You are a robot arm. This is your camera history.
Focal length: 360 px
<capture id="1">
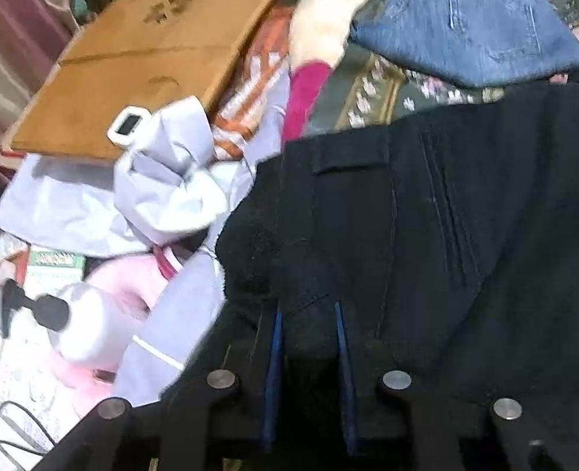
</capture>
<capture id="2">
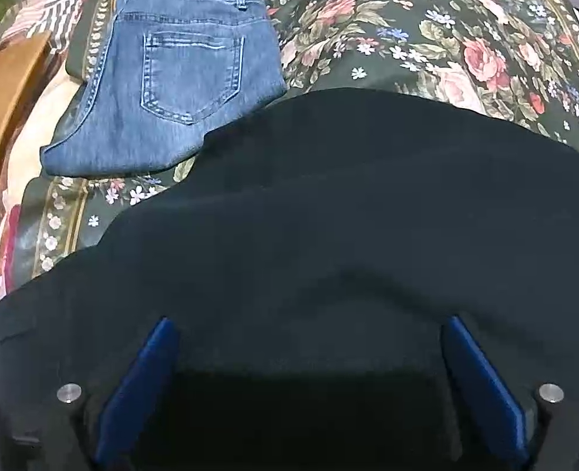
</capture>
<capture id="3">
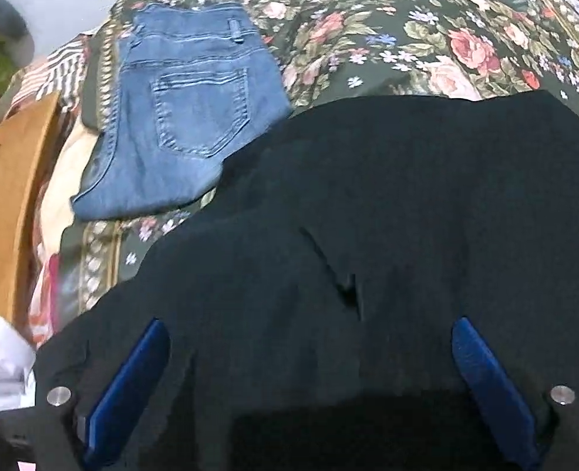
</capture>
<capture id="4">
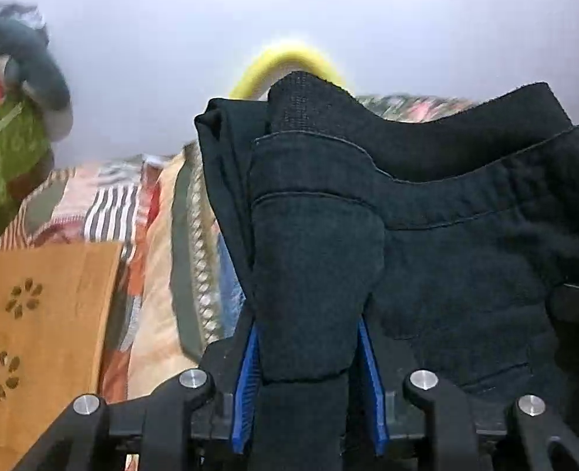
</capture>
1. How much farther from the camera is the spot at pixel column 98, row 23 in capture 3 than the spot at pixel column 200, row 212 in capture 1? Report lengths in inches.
32.9 inches
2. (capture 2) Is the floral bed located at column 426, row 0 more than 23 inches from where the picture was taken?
No
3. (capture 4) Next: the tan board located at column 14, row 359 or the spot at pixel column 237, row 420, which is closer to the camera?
The spot at pixel column 237, row 420
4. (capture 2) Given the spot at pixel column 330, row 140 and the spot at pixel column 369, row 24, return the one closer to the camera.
The spot at pixel column 330, row 140
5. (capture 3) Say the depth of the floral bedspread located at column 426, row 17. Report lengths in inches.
11.1 inches
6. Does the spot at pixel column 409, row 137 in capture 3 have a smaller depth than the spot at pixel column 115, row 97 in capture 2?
Yes
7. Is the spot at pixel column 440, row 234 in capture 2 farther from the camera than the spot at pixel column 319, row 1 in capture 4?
No
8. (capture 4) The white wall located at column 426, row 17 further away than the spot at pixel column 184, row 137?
No
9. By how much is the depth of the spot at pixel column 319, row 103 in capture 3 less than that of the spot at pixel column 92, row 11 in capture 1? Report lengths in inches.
37.1 inches
